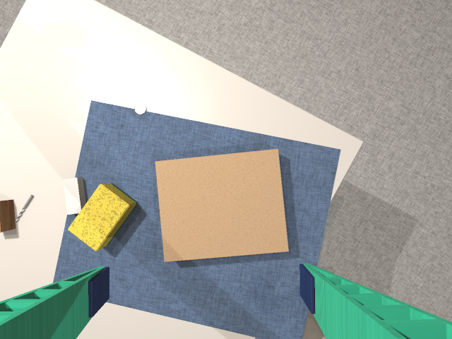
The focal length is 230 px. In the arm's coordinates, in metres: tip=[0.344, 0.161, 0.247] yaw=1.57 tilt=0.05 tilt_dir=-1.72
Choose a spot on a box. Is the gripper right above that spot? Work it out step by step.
Box: pixel (222, 205)
Where the gripper would land: (227, 204)
Error right in the image ≈ -0.009 m
Error up in the image ≈ -0.004 m
Image right, in the arm's axes = (cos(yaw), sin(yaw)) = (cos(1.57), sin(1.57)) = (0.001, 1.000)
Image up, in the arm's axes = (-sin(yaw), cos(yaw)) = (-1.000, 0.001)
Move = error right · image right + error up · image up = -0.009 · (0.001, 1.000) + (-0.004) · (-1.000, 0.001) = (0.004, -0.009) m
Target = tip + move = (0.344, 0.161) + (0.004, -0.009) = (0.348, 0.152) m
Length of the move = √(0.004² + (-0.009)²) = 0.010 m
Lined up (within 0.02 m)? 0.010 < 0.02, so yes
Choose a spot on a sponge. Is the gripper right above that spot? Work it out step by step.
Sponge: pixel (102, 216)
Where the gripper would land: (227, 204)
Error right in the image ≈ -0.226 m
Error up in the image ≈ -0.021 m
Image right, in the arm's axes = (cos(yaw), sin(yaw)) = (cos(1.57), sin(1.57)) = (0.001, 1.000)
Image up, in the arm's axes = (-sin(yaw), cos(yaw)) = (-1.000, 0.001)
Move = error right · image right + error up · image up = -0.226 · (0.001, 1.000) + (-0.021) · (-1.000, 0.001) = (0.021, -0.226) m
Target = tip + move = (0.344, 0.161) + (0.021, -0.226) = (0.365, -0.065) m
Length of the move = √(0.021² + (-0.226)²) = 0.227 m
Lined up (within 0.02 m)? 0.227 ≥ 0.02, so no
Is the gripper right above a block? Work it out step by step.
Block: pixel (74, 195)
Where the gripper would land: (227, 204)
Error right in the image ≈ -0.295 m
Error up in the image ≈ 0.015 m
Image right, in the arm's axes = (cos(yaw), sin(yaw)) = (cos(1.57), sin(1.57)) = (0.001, 1.000)
Image up, in the arm's axes = (-sin(yaw), cos(yaw)) = (-1.000, 0.001)
Move = error right · image right + error up · image up = -0.295 · (0.001, 1.000) + 0.015 · (-1.000, 0.001) = (-0.015, -0.295) m
Target = tip + move = (0.344, 0.161) + (-0.015, -0.295) = (0.329, -0.134) m
Length of the move = √((-0.015)² + (-0.295)²) = 0.295 m
Lined up (within 0.02 m)? 0.295 ≥ 0.02, so no
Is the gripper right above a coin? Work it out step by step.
Coin: pixel (140, 108)
Where the gripper would land: (227, 204)
Error right in the image ≈ -0.172 m
Error up in the image ≈ 0.185 m
Image right, in the arm's axes = (cos(yaw), sin(yaw)) = (cos(1.57), sin(1.57)) = (0.001, 1.000)
Image up, in the arm's axes = (-sin(yaw), cos(yaw)) = (-1.000, 0.001)
Move = error right · image right + error up · image up = -0.172 · (0.001, 1.000) + 0.185 · (-1.000, 0.001) = (-0.185, -0.172) m
Target = tip + move = (0.344, 0.161) + (-0.185, -0.172) = (0.159, -0.011) m
Length of the move = √((-0.185)² + (-0.172)²) = 0.253 m
Lined up (within 0.02 m)? 0.253 ≥ 0.02, so no
